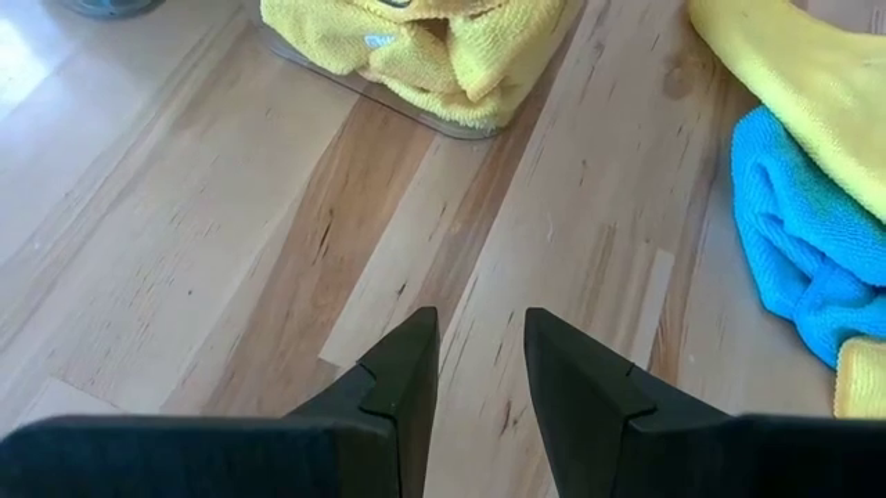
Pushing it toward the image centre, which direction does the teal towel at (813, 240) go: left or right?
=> left
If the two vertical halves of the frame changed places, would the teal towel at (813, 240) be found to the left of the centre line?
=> yes
